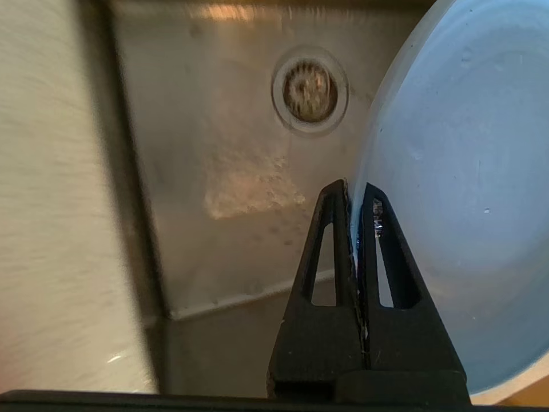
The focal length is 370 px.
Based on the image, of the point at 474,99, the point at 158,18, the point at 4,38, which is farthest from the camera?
the point at 158,18

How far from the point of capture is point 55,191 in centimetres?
24.2

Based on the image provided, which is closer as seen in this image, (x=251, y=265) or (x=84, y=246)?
(x=84, y=246)

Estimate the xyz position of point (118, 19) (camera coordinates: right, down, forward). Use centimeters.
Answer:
(-16.8, -20.2, 42.3)

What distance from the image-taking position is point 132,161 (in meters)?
0.455

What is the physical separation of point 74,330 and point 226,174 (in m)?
0.271

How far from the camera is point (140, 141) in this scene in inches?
17.92

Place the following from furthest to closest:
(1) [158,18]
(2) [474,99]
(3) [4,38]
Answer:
(1) [158,18] > (3) [4,38] > (2) [474,99]

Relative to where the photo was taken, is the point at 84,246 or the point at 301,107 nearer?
the point at 84,246

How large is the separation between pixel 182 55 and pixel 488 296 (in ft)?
1.357

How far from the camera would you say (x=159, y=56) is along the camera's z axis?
0.446 m

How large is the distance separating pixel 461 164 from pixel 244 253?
1.243ft

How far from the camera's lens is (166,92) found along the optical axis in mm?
455

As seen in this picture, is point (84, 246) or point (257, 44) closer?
point (84, 246)

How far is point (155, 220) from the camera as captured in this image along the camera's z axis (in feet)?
1.546

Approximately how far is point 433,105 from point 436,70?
0.014 meters

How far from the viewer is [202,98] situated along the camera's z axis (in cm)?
46.9

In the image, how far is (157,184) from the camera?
1.535 feet

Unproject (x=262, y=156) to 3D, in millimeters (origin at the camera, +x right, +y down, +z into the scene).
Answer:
(-14, -66, 508)

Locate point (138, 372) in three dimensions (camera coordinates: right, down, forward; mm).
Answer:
(-101, 125, 286)

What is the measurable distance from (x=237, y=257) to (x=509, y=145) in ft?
1.275

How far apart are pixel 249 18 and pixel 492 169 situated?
1.291 ft

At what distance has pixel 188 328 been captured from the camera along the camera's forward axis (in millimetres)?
475
